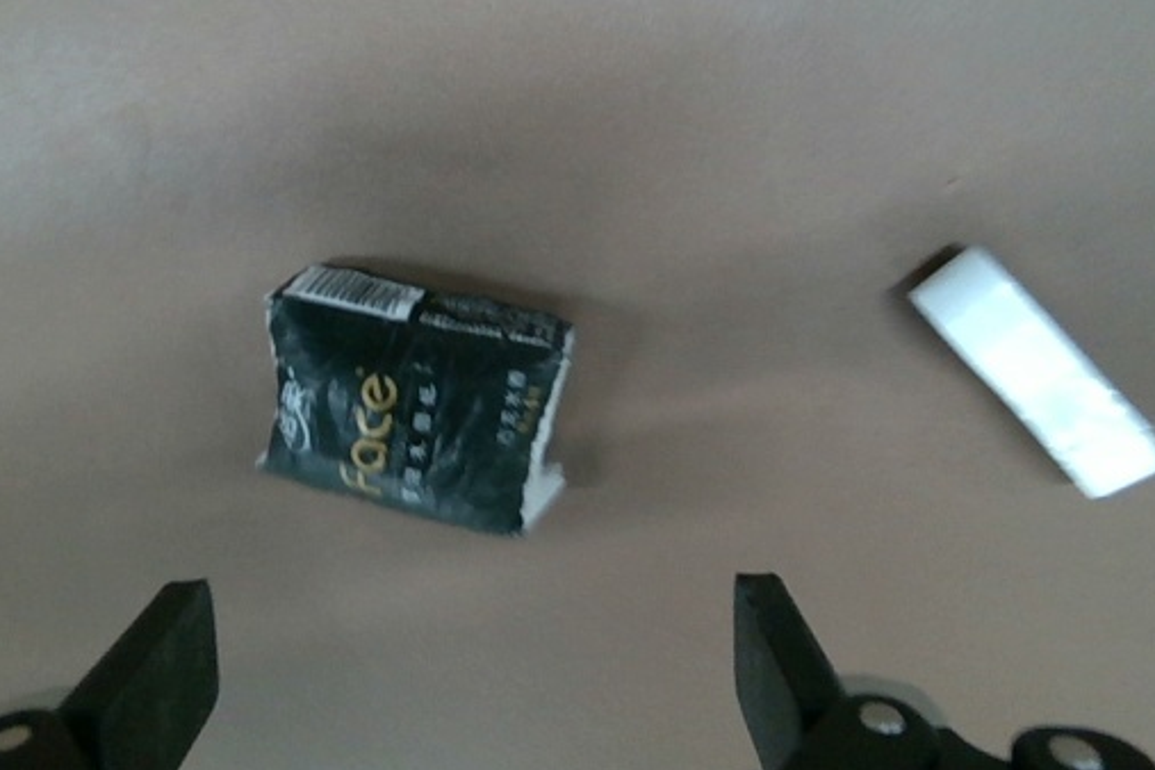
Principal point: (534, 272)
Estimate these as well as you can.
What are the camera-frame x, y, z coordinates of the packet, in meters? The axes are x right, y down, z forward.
(-0.028, 0.030, 0.209)
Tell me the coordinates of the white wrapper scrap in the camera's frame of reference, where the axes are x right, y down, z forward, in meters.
(0.115, 0.022, 0.197)
